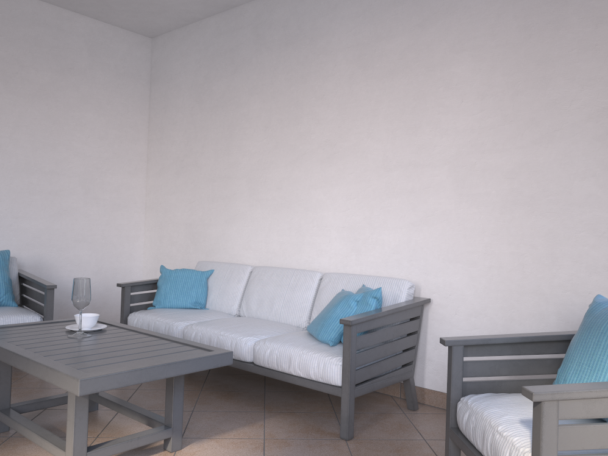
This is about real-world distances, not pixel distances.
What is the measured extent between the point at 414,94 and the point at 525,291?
1371 mm

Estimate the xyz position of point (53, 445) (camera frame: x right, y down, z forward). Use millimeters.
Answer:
(-1017, 887, 2206)

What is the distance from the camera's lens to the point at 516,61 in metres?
2.98

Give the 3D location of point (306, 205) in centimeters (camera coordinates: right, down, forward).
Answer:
(2, -17, 396)

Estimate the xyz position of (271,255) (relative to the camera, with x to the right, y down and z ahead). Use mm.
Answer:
(-249, 214, 4175)

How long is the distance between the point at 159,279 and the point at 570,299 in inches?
113

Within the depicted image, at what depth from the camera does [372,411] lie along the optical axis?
3115mm

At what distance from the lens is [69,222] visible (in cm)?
477

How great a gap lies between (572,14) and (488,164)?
86 cm

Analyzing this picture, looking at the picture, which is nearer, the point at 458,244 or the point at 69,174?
the point at 458,244

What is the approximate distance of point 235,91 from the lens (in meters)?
4.51

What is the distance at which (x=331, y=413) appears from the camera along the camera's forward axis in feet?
10.1

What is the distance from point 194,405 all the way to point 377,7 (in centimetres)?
278

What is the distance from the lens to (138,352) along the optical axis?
93.1 inches

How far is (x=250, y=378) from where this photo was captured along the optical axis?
3.73 metres

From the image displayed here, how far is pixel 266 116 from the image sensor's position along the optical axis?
4.26m

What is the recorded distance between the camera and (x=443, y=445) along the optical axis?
2.63 metres

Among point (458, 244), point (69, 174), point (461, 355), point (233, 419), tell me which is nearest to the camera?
point (461, 355)

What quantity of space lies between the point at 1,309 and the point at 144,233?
1730mm

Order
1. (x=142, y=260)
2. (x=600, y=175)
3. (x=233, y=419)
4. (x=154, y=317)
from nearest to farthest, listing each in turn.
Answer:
(x=600, y=175) < (x=233, y=419) < (x=154, y=317) < (x=142, y=260)

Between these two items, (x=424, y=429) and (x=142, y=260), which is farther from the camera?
(x=142, y=260)

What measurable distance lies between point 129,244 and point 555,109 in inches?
154

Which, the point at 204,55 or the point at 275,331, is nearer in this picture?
the point at 275,331
